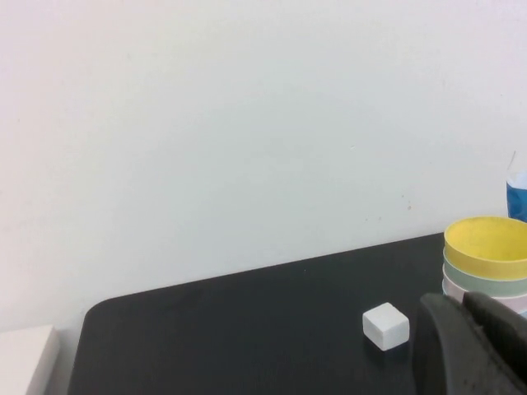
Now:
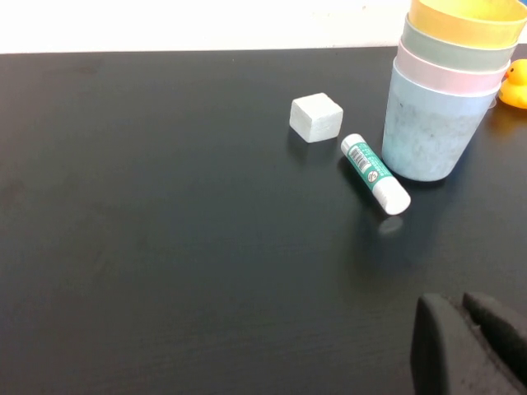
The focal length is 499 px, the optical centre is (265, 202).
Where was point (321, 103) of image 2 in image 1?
[388, 315]
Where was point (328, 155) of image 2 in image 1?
[403, 362]
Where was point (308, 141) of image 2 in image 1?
[382, 349]
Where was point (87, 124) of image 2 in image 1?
[196, 360]
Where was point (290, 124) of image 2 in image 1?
[364, 333]
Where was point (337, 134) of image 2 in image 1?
[407, 339]
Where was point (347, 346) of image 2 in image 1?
out of view
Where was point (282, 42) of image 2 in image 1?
[343, 246]
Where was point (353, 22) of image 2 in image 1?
[402, 219]
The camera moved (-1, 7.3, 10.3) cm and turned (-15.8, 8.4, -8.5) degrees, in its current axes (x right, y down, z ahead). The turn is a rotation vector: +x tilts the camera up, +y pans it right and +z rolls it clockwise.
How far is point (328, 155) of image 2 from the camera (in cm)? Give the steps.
In image 1: (403, 362)
Lens distortion: small
With the camera's turn undone = (403, 362) rotated by (15.8, -8.4, 8.5) degrees = (308, 229)
Disparity in y = 229 - 155 = 74 px
Pixels from centre = 229 - 202 = 27 px
Depth = (focal length * move down - pixels from centre * move ahead) / disparity = (499 * 7.3 - 27 * 10.3) / 74 = (3642.7 - 278.1) / 74 = 3364.6 / 74 = 45.5 cm
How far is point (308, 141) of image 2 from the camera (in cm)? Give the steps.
In image 1: (382, 349)
Lens distortion: small
With the camera's turn undone = (382, 349) rotated by (15.8, -8.4, 8.5) degrees = (292, 215)
Disparity in y = 215 - 141 = 74 px
Pixels from centre = 215 - 202 = 13 px
Depth = (focal length * move down - pixels from centre * move ahead) / disparity = (499 * 7.3 - 13 * 10.3) / 74 = (3642.7 - 133.9) / 74 = 3508.8 / 74 = 47.4 cm
